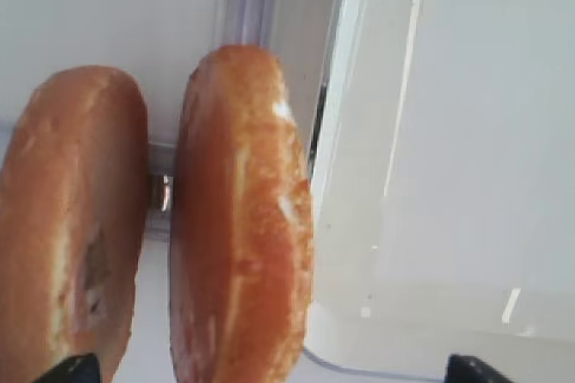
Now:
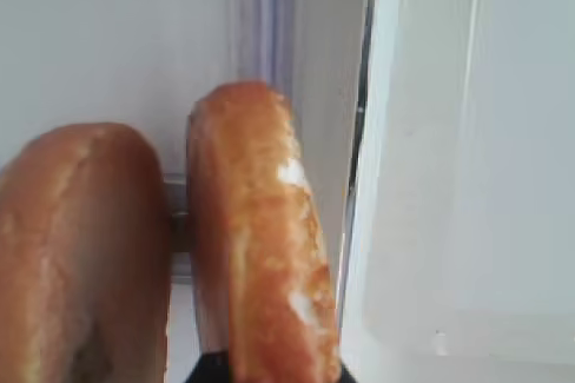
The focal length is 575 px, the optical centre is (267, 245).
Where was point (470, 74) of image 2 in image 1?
[411, 74]
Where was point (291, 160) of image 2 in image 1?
[283, 101]
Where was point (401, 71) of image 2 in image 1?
[357, 64]
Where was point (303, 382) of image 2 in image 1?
[285, 266]
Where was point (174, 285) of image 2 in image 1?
[146, 240]
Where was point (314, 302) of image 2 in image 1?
[295, 205]
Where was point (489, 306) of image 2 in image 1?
[412, 276]
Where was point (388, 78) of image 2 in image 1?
[346, 69]
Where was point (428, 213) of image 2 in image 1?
[369, 190]
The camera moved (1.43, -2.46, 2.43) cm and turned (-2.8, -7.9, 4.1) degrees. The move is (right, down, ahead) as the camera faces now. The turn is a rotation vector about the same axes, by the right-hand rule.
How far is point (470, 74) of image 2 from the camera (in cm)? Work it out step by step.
Match in image 1: (411, 74)
Lens distortion: small
Without the rotation = (411, 74) rotated by (2.8, 7.9, -4.1) degrees = (487, 21)
Parallax in y = 21 − 74 = -53 px
Pixels from centre = 21 − 245 = -224 px
Depth = (focal length × move down − pixels from centre × move ahead) ÷ parallax = (575 × (-2.46) − (-224) × 2.43) ÷ (-53) = (-1414.5 − (-544.32)) ÷ (-53) = -870.18 ÷ (-53) = 16.4 cm
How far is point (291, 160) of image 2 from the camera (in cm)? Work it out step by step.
Match in image 1: (283, 101)
Lens distortion: small
Without the rotation = (283, 101) rotated by (2.8, 7.9, -4.1) degrees = (352, 65)
Parallax in y = 65 − 160 = -95 px
Pixels from centre = 65 − 245 = -180 px
Depth = (focal length × move down − pixels from centre × move ahead) ÷ parallax = (575 × (-2.46) − (-180) × 2.43) ÷ (-95) = (-1414.5 − (-437.4)) ÷ (-95) = -977.1 ÷ (-95) = 10.3 cm
